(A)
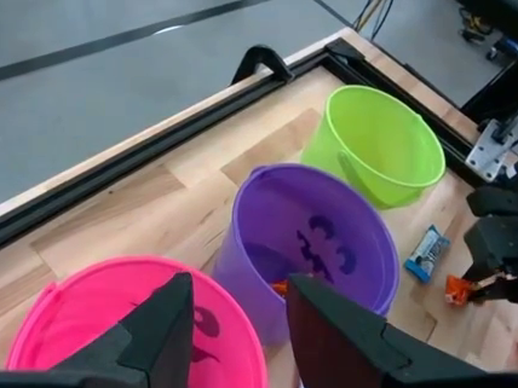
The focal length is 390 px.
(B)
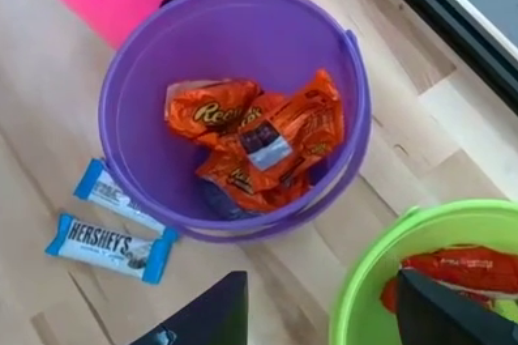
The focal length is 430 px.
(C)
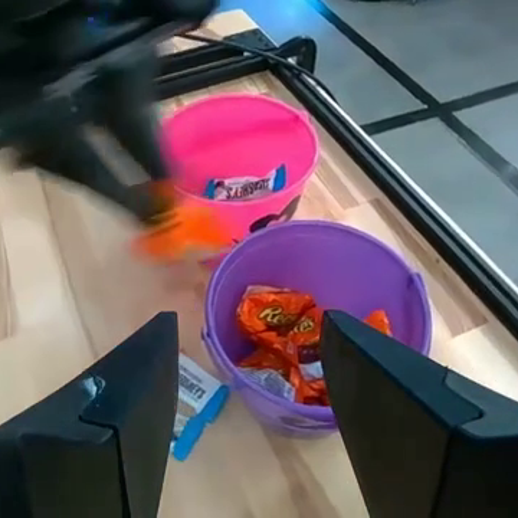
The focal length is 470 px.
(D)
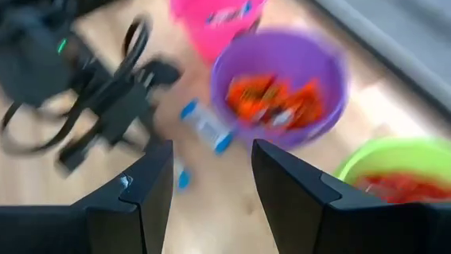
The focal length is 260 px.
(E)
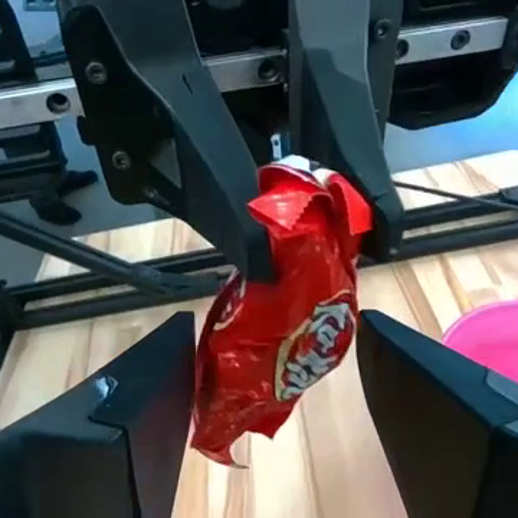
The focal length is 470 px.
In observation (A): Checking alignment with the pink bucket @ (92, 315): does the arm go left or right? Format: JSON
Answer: {"estimate": "left"}
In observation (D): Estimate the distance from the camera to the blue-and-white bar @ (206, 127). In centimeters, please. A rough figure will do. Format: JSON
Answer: {"estimate_cm": 39}
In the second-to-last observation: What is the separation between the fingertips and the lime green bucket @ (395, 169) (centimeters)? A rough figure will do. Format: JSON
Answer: {"estimate_cm": 25}
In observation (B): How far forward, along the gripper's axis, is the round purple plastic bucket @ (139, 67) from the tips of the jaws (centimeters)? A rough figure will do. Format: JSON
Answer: {"estimate_cm": 17}
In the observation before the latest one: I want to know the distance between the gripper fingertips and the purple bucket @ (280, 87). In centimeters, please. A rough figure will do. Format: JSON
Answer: {"estimate_cm": 29}
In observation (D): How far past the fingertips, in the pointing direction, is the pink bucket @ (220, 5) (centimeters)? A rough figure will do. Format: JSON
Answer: {"estimate_cm": 40}
